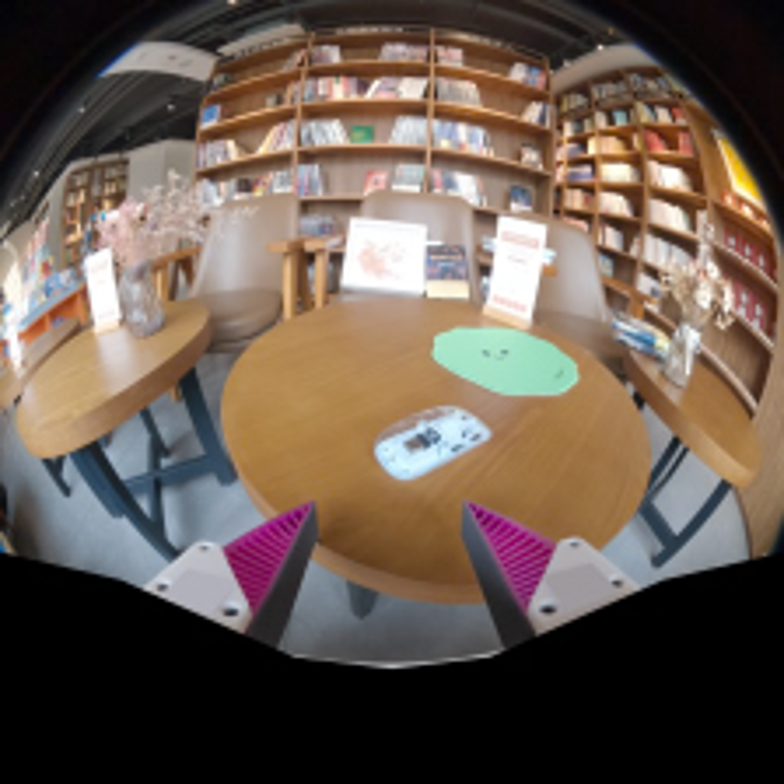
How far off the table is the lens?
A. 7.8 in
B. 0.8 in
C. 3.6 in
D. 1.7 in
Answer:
A
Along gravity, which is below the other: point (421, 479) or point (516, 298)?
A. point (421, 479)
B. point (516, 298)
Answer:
A
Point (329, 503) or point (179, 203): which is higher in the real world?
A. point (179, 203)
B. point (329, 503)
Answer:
A
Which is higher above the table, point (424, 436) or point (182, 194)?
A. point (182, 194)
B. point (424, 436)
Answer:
A
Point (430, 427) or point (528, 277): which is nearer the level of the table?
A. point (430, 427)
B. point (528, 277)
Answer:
A
